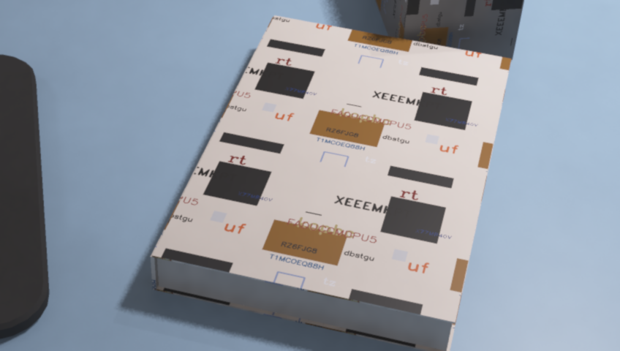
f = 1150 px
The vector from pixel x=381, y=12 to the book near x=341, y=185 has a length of 20 cm.
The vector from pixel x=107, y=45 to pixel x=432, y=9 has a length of 20 cm.
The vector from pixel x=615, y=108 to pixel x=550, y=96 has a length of 4 cm.
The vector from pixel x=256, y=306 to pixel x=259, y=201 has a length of 6 cm.
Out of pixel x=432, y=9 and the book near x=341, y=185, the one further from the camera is pixel x=432, y=9.
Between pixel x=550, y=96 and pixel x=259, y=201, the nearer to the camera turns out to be pixel x=259, y=201.
